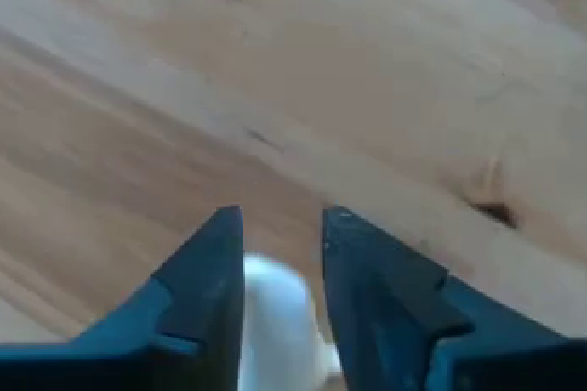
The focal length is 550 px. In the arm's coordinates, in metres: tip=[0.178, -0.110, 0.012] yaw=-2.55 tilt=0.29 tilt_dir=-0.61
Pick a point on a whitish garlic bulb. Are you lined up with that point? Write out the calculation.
Whitish garlic bulb: pixel (274, 318)
Spot straight below the gripper: (294, 205)
Gap right in the image ≈ -0.004 m
Gap up in the image ≈ -0.026 m
Image right, in the arm's axes = (cos(yaw), sin(yaw)) = (cos(-2.55), sin(-2.55)) = (-0.830, -0.558)
Image up, in the arm's axes = (-sin(yaw), cos(yaw)) = (0.558, -0.830)
Move = gap right · image right + gap up · image up = -0.004 · (-0.830, -0.558) + (-0.026) · (0.558, -0.830) = (-0.011, 0.024) m
Target = tip + move = (0.178, -0.110) + (-0.011, 0.024) = (0.167, -0.086) m
Distance to move = √((-0.011)² + 0.024²) = 0.026 m
Lined up (within 0.02 m)? 0.026 ≥ 0.02, so no
